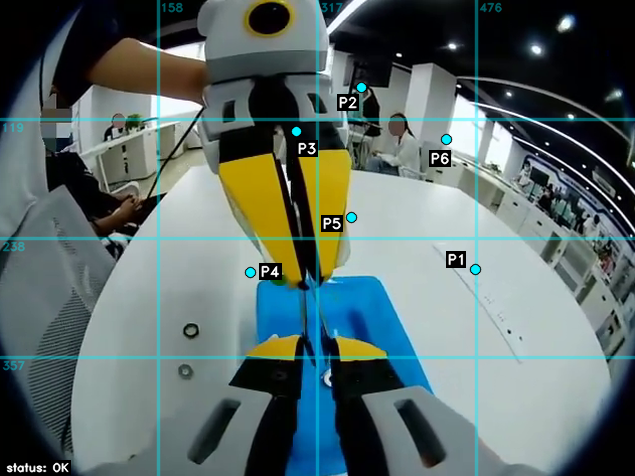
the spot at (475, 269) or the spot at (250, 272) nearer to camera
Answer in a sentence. The spot at (250, 272) is nearer the lens.
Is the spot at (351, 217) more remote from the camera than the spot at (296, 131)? yes
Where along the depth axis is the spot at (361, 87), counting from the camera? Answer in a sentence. I'd estimate 1.457 m.
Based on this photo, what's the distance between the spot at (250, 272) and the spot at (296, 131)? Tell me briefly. Roughly 0.214 m.
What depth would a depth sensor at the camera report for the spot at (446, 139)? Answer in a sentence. I'd say 3.461 m.
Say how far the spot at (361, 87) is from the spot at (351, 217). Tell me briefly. Approximately 1.648 m.
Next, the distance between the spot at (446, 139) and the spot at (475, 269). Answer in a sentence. I get 4.431 m.
